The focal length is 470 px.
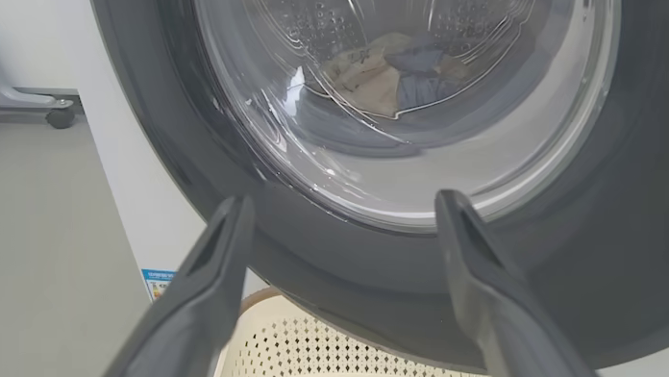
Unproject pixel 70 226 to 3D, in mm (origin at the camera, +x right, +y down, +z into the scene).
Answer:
(-488, 70, 863)

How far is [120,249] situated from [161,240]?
0.308 m

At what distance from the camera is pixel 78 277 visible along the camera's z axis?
0.762 metres

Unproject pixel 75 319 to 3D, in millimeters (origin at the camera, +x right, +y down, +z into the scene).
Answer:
(-382, 193, 696)

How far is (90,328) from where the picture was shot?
0.683 metres

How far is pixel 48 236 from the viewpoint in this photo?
84.1 centimetres

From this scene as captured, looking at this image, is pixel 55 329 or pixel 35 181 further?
pixel 35 181

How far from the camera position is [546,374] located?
6.8 cm

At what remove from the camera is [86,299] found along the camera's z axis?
0.726m

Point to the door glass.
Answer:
(402, 78)

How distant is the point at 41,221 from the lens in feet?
2.859

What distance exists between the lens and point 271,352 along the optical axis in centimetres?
57.6

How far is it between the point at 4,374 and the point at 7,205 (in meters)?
0.420

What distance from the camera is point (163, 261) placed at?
22.67 inches

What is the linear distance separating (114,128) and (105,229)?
1.476 ft

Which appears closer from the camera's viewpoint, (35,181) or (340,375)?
(340,375)

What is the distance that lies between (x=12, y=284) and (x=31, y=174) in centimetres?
34.1

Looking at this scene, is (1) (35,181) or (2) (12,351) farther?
(1) (35,181)
